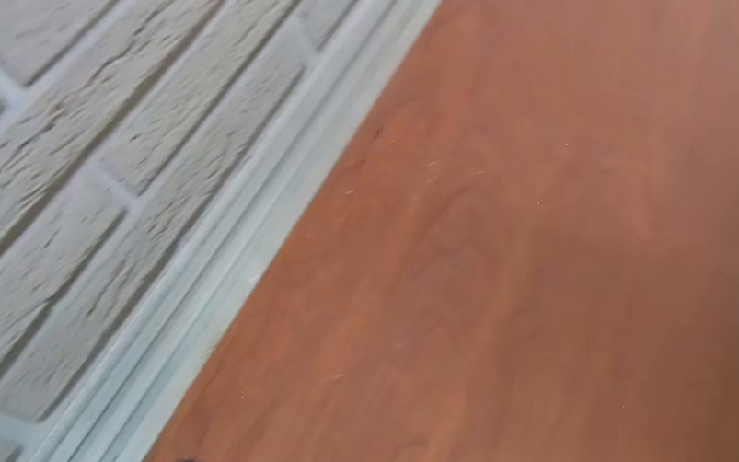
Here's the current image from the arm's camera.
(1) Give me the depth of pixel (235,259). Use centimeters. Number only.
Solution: 42.0
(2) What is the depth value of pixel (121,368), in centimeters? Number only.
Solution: 41.0
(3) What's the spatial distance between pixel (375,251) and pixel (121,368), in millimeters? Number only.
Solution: 159
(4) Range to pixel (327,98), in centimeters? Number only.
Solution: 46.2
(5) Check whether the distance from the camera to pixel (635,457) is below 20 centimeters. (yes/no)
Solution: no
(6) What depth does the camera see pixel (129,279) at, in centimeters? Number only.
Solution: 41.8
